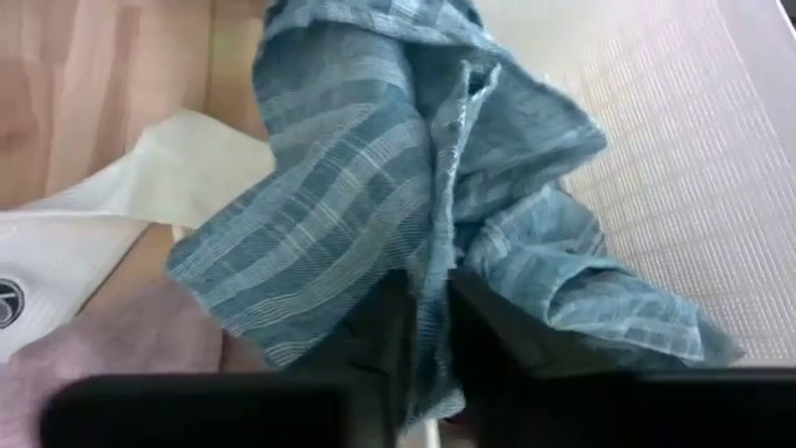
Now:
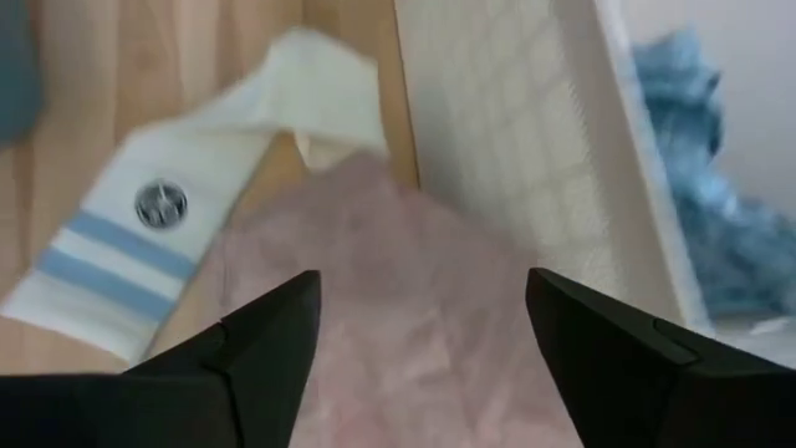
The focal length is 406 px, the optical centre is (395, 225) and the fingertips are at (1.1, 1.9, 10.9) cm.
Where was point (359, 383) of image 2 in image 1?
out of view
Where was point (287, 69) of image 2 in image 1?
[160, 155]
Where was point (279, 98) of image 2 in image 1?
[143, 188]
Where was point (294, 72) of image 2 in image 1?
[168, 158]
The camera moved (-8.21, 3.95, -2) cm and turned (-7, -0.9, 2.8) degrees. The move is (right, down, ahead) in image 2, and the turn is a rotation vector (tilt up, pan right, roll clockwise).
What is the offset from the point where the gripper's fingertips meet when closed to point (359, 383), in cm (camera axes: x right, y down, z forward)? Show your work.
Same point in image 1: out of view, so can't triangulate
Depth: about 23.4 cm
Right of the camera = (x - centre x) * depth / focal length = (359 - 395) * 23.4 / 406 = -2.1 cm
Down from the camera = (y - centre y) * depth / focal length = (383 - 225) * 23.4 / 406 = 9.1 cm
From the fingertips = (right, down, depth) - fingertips = (-2.1, 9.1, 23.4) - (1.1, 1.9, 10.9) = (-3.2, 7.2, 12.5) cm
Between the fingers? no
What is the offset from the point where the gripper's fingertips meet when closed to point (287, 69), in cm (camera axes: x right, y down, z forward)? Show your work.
Same point in image 1: (160, 155)
Lens distortion: small
Corrected for the turn = (160, 155) rotated by (7, 0.9, -2.8) degrees = (158, 115)
Parallax in x = 158 - 287 = -129 px
Pixels from centre = 158 - 395 = -237 px
Depth = (focal length * move right - pixels from centre * move ahead) / parallax = (406 * (-8.21) - (-237) * (-2)) / (-129) = (-3333.26 - 474) / (-129) = -3807.26 / (-129) = 29.5 cm
Right of the camera = (x - centre x) * depth / focal length = (287 - 395) * 29.5 / 406 = -7.8 cm
Down from the camera = (y - centre y) * depth / focal length = (69 - 225) * 29.5 / 406 = -11.3 cm
From the fingertips = (right, down, depth) - fingertips = (-7.8, -11.3, 29.5) - (1.1, 1.9, 10.9) = (-8.9, -13.2, 18.6) cm
Between the fingers? no
